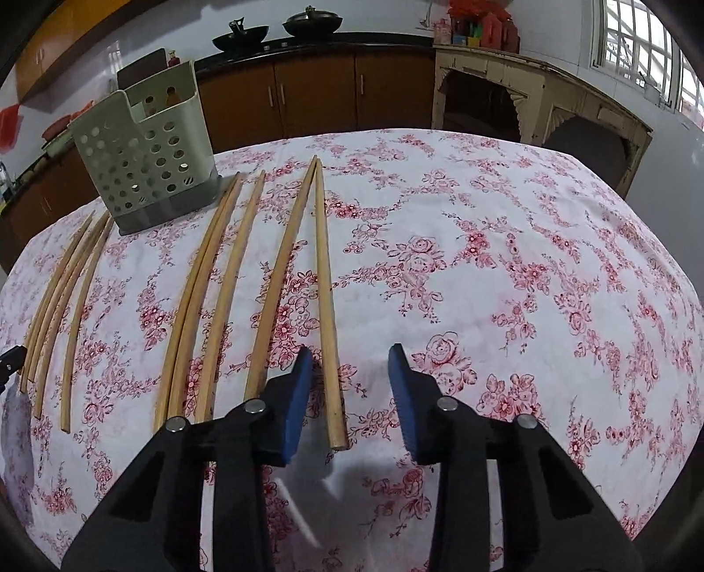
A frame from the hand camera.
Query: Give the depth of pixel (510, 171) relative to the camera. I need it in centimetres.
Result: 27.2 cm
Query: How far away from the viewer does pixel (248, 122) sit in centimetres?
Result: 110.1 cm
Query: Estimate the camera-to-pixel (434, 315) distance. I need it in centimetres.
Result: 14.5 cm
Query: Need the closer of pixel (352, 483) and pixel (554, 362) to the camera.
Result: Pixel (352, 483)
